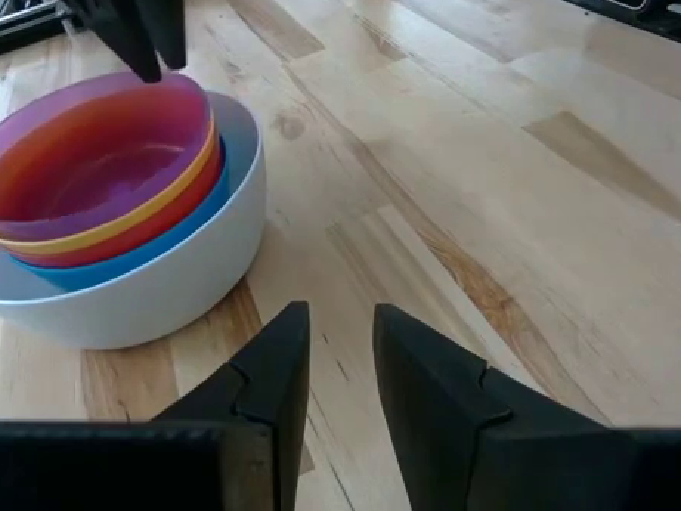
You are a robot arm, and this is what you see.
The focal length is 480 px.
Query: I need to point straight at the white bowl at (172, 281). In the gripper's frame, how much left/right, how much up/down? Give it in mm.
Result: left 63 and down 24
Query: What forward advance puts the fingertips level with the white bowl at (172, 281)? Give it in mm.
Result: 84
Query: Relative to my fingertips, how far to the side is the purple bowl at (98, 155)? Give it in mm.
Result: left 128
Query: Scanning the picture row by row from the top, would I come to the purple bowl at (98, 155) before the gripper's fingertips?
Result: yes
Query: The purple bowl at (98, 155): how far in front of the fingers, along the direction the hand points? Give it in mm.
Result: 179
